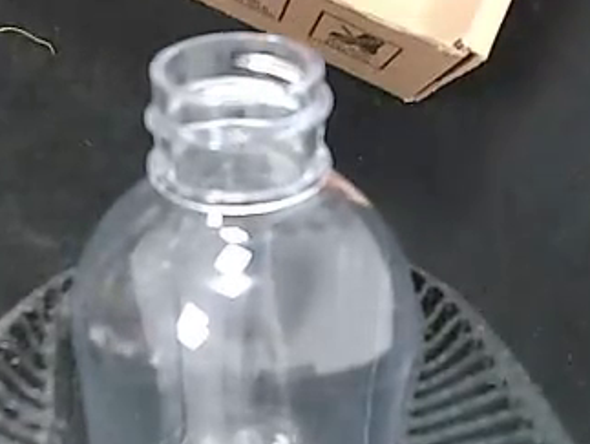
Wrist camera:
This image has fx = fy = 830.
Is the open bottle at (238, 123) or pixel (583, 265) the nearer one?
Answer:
open bottle at (238, 123)
